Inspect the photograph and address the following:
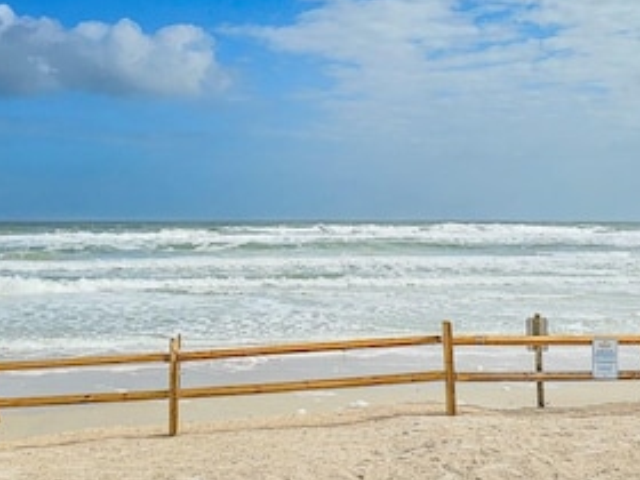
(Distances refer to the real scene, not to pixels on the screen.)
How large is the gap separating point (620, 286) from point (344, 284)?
10.8 m

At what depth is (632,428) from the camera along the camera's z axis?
9946 millimetres

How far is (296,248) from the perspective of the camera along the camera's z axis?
57423 millimetres

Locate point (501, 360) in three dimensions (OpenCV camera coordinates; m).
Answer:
(3.72, 2.43, 20.00)

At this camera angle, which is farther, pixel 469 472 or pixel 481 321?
pixel 481 321

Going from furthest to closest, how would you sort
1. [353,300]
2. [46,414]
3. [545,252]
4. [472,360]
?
[545,252]
[353,300]
[472,360]
[46,414]

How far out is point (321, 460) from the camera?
8951 millimetres

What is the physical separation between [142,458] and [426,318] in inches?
757

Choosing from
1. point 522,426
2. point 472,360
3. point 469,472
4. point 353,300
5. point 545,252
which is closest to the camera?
point 469,472

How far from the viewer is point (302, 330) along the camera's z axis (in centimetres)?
2642

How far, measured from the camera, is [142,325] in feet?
90.3

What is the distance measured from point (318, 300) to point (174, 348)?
22.8 m

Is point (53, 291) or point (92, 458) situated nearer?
point (92, 458)

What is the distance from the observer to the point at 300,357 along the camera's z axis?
20608 millimetres

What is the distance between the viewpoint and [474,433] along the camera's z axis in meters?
9.64

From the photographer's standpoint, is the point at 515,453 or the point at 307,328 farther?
the point at 307,328

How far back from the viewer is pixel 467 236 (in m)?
71.3

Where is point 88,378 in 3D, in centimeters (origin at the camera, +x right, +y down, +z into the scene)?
(-431, 255, 1882)

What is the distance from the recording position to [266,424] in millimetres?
11401

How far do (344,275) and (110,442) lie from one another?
3210 centimetres

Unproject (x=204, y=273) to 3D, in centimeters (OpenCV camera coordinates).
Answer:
(-497, 140, 4301)

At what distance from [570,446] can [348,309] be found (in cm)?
2138

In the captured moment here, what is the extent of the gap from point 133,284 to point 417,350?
19789mm
